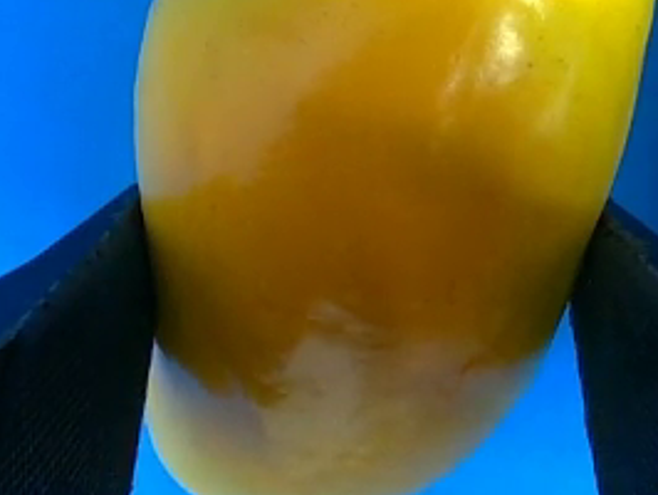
### What depth does the camera see point (x=614, y=293) at in inches?
4.5 inches

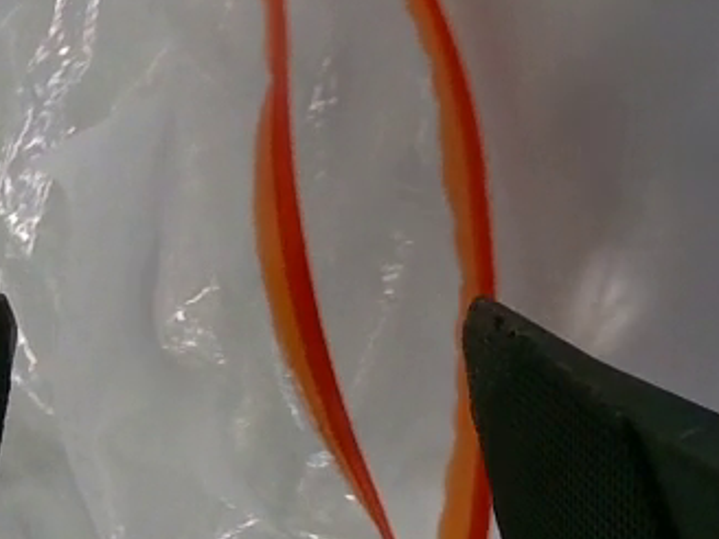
### What depth does the camera see point (x=354, y=515) at in inches?
9.1 inches

